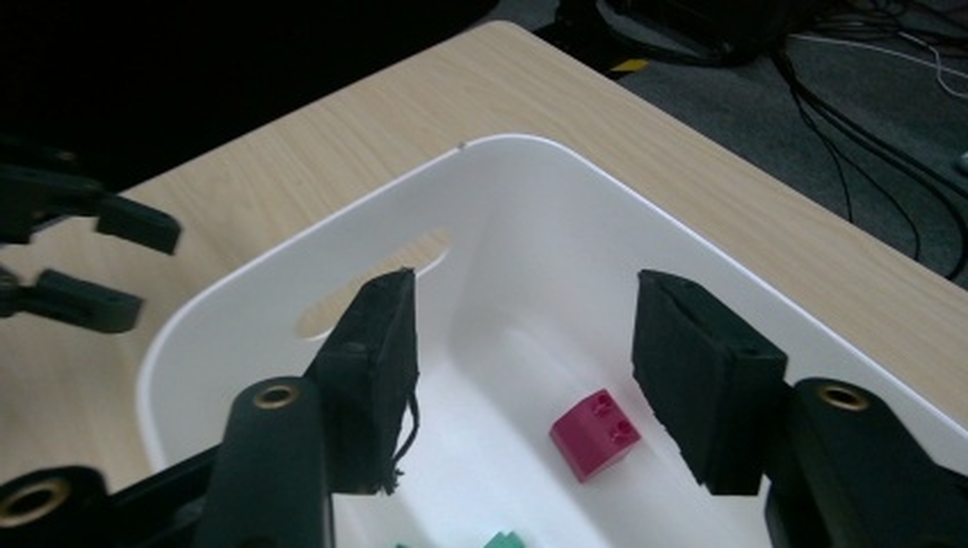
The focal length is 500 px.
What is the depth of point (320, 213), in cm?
39.3
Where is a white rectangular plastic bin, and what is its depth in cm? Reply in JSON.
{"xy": [377, 215], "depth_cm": 20.3}
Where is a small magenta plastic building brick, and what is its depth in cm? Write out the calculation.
Position in the image: (594, 434)
Edge pixels: (562, 455), (624, 413)
Span in the image = sqrt((624 - 562)**2 + (455 - 413)**2) = 75 px
True span ~ 4.0 cm
Depth = focal length * true span / span in the image = 500 * 4.0 / 75 = 26.7 cm
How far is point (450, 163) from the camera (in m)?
0.21
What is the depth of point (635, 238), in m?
0.20
